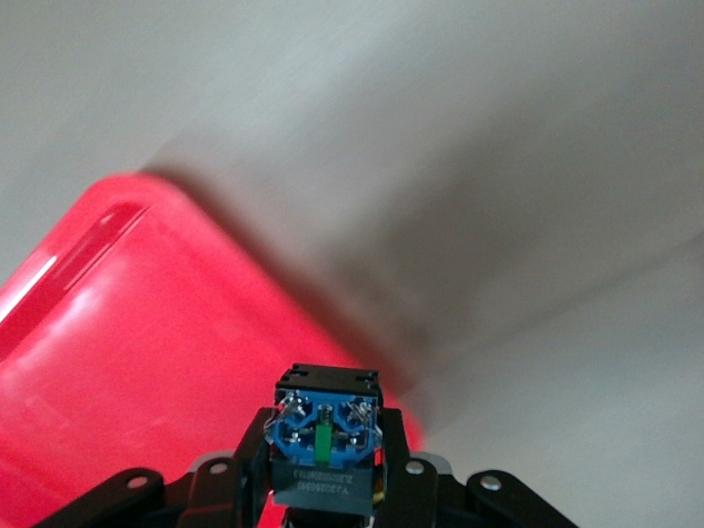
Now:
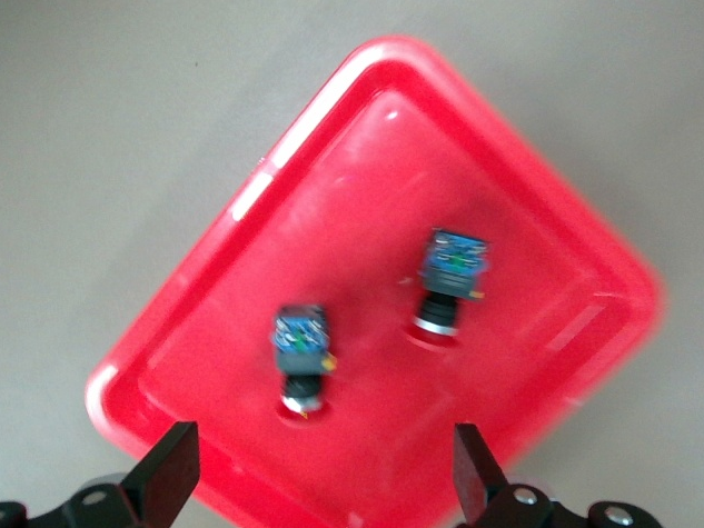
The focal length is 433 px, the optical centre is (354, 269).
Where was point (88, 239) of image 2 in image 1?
out of view
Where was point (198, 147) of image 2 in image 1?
out of view
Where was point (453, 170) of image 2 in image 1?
[238, 289]
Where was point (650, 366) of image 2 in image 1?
hidden
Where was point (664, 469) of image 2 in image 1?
out of view
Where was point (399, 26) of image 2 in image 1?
[177, 140]
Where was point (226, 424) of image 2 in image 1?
[38, 465]
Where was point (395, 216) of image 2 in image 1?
[182, 321]
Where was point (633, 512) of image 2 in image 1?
on the gripper
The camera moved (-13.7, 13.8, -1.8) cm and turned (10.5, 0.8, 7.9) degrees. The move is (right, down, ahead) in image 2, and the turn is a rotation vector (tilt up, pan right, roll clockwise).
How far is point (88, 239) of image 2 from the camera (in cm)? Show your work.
Match in image 1: out of view, so can't triangulate
Depth by eye ≈ 29.5 cm
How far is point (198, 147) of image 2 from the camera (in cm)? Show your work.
Match in image 1: out of view, so can't triangulate
Depth by eye ≈ 28.2 cm
